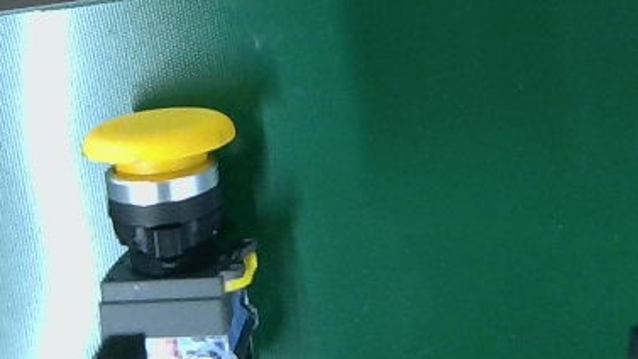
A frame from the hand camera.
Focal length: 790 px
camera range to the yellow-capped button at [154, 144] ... 20 cm
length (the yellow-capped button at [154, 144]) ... 4 cm
